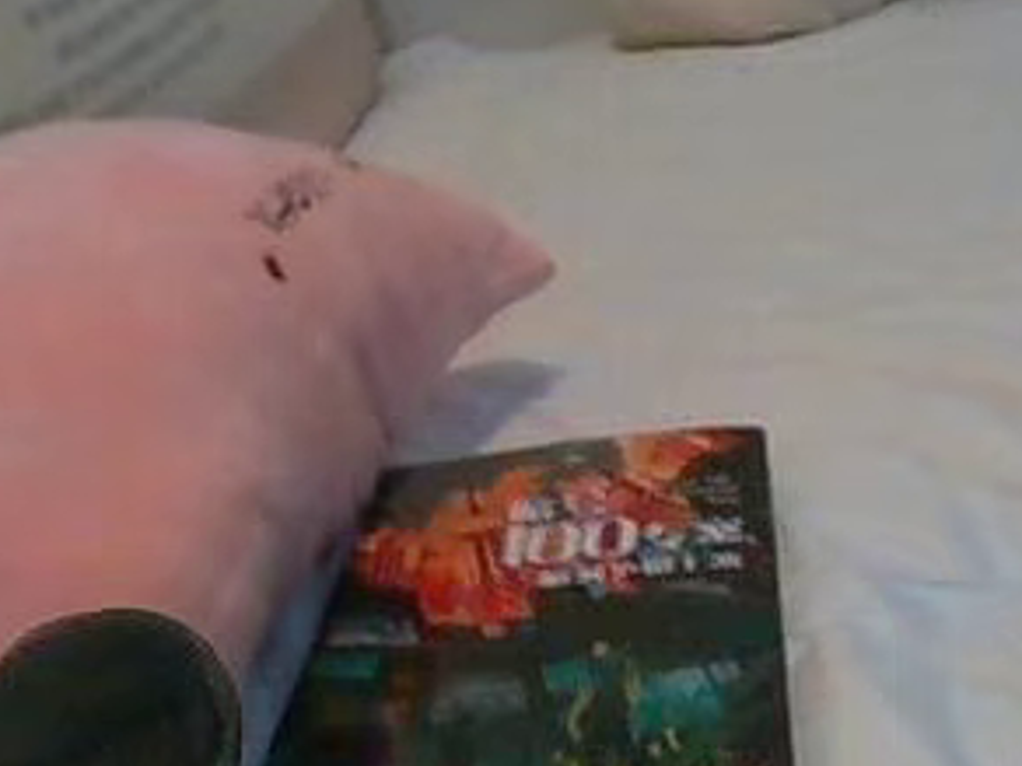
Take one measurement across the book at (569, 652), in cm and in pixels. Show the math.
Real size: about 13.9 cm
Opposite edges: (304, 671), (782, 637)
Size in the image = sqrt((782 - 304)^2 + (671 - 637)^2) = 479 px
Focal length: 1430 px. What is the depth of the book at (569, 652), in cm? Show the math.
Distance = focal length * real size / size in the image = 1430 * 13.9 / 479 = 41.5 cm
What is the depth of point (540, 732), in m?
0.38
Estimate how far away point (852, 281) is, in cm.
65.3
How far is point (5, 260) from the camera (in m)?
0.39
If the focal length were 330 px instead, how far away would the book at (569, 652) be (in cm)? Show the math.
Distance = focal length * real size / size in the image = 330 * 13.9 / 479 = 9.6 cm
